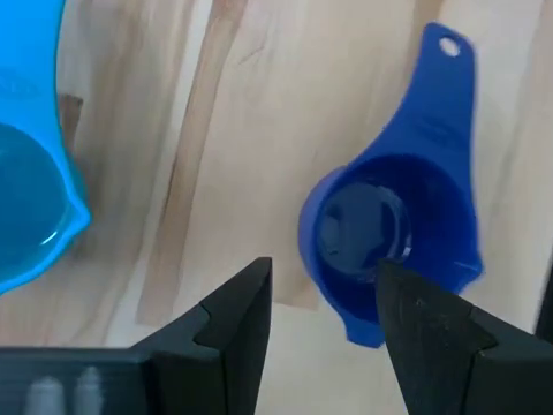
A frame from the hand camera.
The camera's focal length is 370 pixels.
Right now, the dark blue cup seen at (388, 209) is 3.5 inches from the gripper tips.
